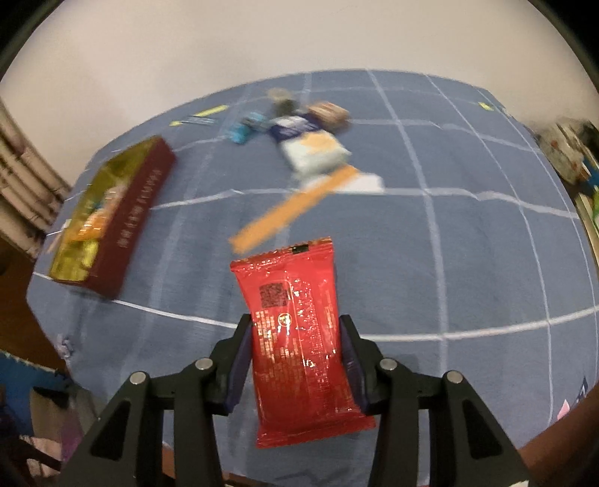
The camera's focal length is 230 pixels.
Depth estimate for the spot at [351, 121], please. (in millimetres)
250 millimetres.
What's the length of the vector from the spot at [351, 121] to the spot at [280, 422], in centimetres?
31.1 centimetres.
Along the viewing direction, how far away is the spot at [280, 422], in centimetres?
9.3 centimetres.
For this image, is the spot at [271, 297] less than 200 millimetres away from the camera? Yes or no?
Yes.
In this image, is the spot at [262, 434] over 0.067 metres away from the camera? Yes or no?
Yes.
